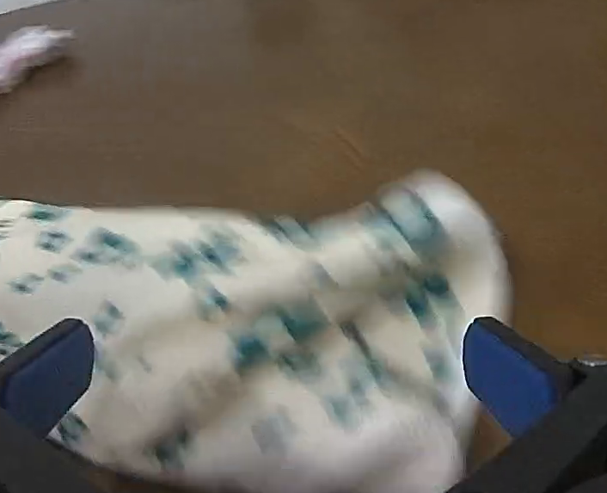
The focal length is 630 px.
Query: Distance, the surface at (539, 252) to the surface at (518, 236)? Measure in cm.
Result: approx. 1.2 centimetres
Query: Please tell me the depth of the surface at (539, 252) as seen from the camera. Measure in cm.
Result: approx. 24.0 centimetres
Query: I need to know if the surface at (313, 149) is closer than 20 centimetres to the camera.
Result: no
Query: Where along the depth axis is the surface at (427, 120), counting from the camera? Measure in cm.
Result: approx. 32.5 centimetres
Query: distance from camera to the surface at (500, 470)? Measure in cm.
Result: approx. 7.0 centimetres
